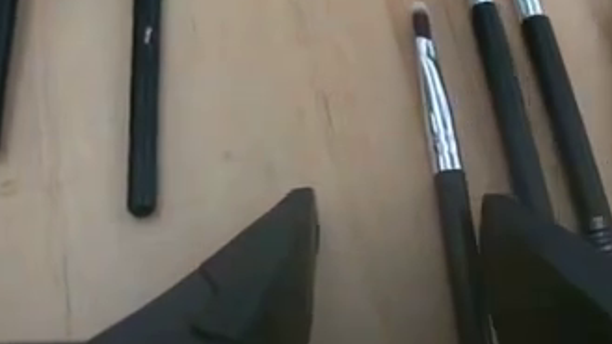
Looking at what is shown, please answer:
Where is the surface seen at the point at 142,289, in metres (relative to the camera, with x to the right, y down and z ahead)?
(-0.025, 0.018, 0.095)

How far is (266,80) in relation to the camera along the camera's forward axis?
0.367 ft

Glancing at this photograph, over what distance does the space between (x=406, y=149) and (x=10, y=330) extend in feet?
0.227

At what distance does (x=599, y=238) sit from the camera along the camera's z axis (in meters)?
0.104

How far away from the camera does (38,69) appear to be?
110mm

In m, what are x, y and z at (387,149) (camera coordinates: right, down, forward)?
(0.015, -0.004, 0.109)

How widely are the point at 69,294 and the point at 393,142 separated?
5.9 cm

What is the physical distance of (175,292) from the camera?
7.1 centimetres

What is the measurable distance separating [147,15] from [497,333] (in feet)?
0.273

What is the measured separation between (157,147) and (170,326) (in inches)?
1.79

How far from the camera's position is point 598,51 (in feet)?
0.391

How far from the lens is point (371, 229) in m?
0.105

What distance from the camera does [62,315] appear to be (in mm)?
94

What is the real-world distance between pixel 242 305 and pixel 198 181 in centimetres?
4.0

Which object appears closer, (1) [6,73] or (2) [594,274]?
(2) [594,274]

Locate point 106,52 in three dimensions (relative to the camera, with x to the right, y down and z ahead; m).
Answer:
(-0.037, -0.022, 0.113)

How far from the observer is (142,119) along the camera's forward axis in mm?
105

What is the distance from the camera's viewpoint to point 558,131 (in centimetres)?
11.1

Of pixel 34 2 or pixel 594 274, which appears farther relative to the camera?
pixel 34 2

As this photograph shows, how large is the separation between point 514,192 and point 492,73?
0.93 inches
